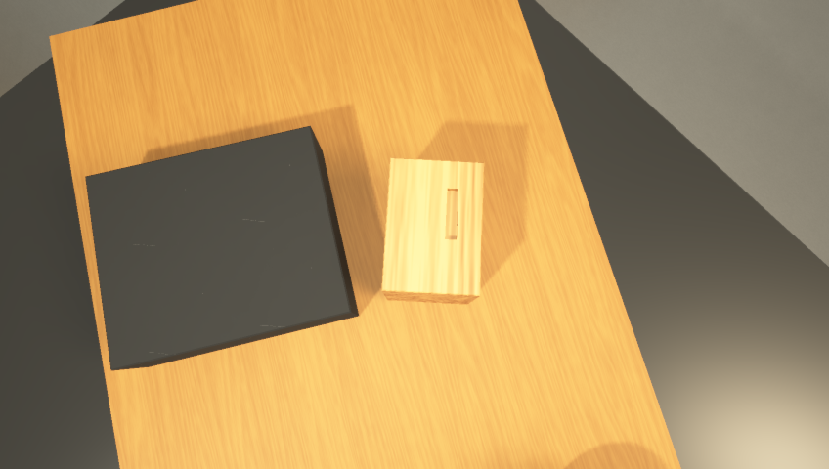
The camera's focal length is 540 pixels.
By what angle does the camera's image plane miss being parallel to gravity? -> About 79°.
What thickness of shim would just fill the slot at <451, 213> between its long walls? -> About 0.006 m.
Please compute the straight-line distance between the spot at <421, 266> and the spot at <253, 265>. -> About 0.096 m.
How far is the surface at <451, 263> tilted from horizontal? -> About 0°.
